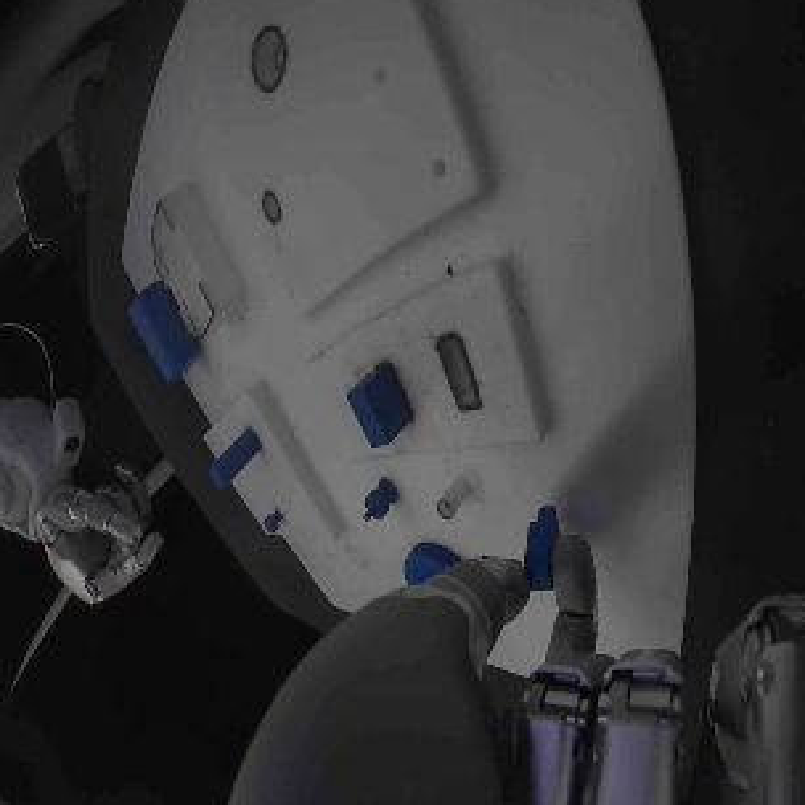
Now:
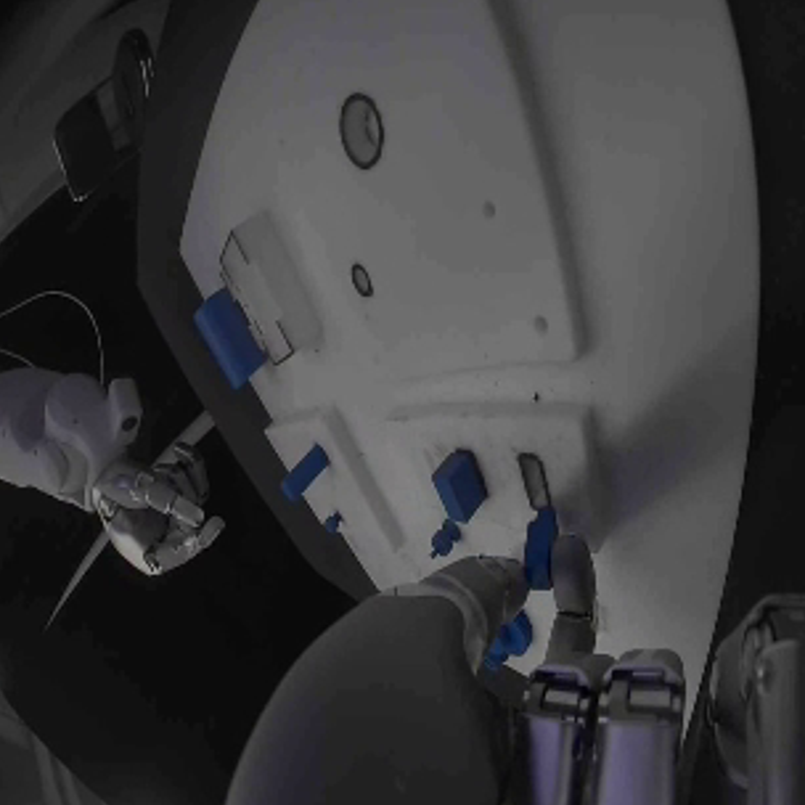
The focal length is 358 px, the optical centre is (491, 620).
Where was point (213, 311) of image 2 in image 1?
[146, 302]
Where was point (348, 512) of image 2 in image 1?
[285, 505]
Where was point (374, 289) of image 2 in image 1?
[283, 213]
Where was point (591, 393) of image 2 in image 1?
[505, 240]
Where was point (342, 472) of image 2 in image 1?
[275, 455]
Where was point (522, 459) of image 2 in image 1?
[441, 345]
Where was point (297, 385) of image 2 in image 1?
[229, 370]
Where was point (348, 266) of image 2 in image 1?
[259, 197]
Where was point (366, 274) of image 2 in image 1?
[276, 199]
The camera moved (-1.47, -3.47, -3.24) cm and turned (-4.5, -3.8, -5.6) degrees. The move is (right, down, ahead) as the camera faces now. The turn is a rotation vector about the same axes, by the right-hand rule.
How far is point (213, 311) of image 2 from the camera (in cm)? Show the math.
Match in image 1: (146, 302)
Lens distortion: too large to triangulate
Depth by eye ≈ 17.3 cm
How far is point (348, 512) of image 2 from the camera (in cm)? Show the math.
Match in image 1: (285, 505)
Lens distortion: too large to triangulate
Depth by eye ≈ 29.1 cm
